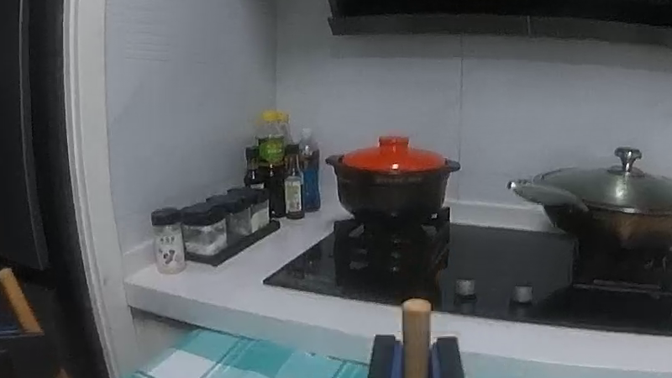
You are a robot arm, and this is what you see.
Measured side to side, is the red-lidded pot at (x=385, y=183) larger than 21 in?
no
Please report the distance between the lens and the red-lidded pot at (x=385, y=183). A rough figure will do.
It's about 35 in away.
